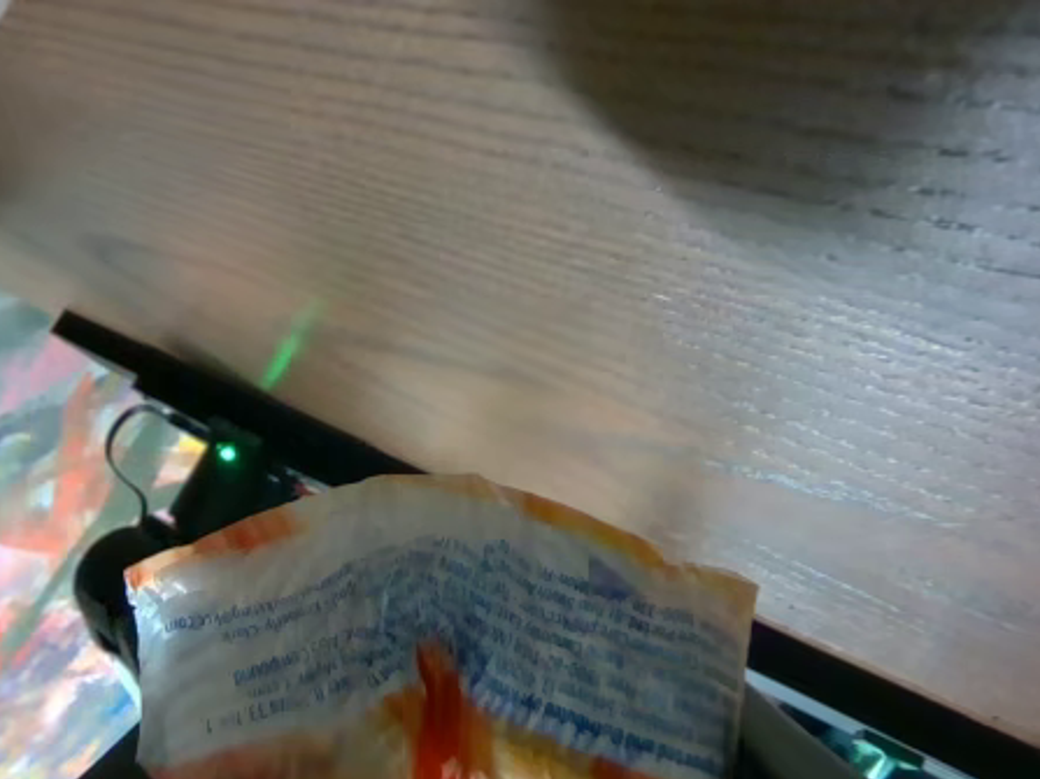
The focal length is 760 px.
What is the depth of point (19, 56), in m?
0.15
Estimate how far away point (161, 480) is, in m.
1.24
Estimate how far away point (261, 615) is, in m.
0.07
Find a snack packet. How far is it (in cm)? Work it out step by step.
Pixel: (443, 663)
Opposite edges: (140, 656), (745, 656)
Size in pixels = 745 - 140 = 605 px
Physical size ≈ 5.6 cm
Distance from the camera = focal length · physical size / size in pixels = 760 · 5.6 / 605 = 7.0 cm
